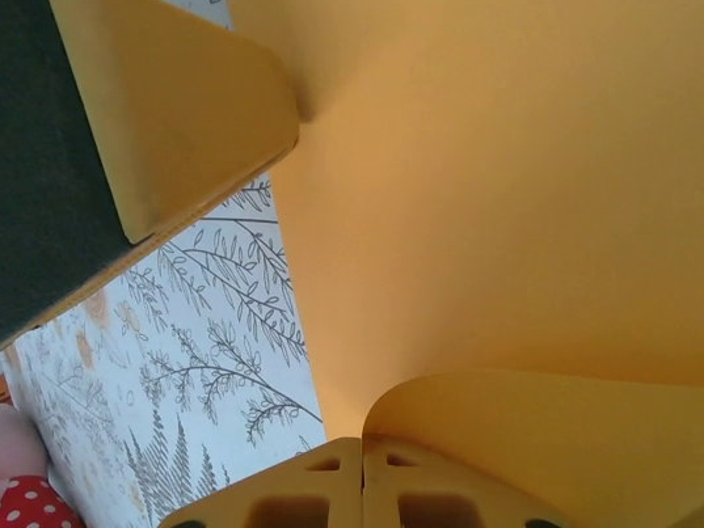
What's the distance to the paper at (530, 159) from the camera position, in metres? It's roughly 0.068 metres from the lens.
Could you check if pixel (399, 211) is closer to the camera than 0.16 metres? yes
